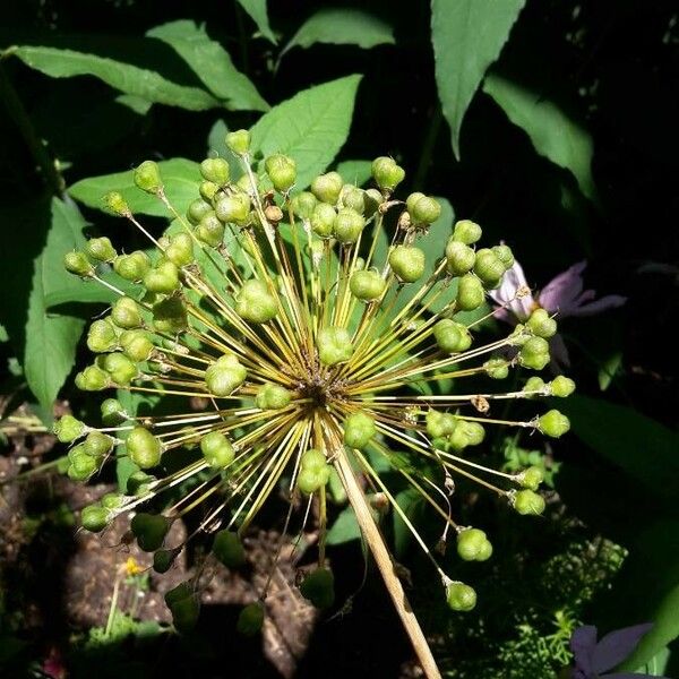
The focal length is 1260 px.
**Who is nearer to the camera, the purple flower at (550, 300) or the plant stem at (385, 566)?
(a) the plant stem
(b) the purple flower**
a

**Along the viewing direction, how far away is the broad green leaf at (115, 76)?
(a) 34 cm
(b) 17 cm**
a

